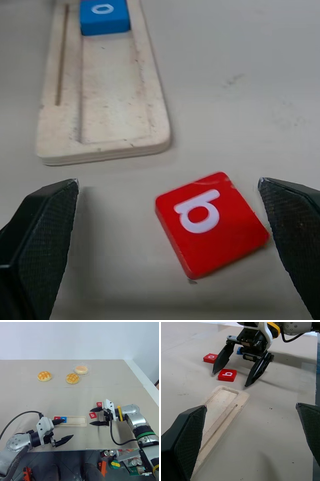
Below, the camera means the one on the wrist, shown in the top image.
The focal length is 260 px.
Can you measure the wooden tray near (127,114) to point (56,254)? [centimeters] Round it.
8 centimeters
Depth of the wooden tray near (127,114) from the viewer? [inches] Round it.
5 inches
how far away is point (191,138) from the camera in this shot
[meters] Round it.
0.13 meters
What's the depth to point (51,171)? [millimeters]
115 millimeters
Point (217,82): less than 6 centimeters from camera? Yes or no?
no
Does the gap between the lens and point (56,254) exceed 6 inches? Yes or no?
no
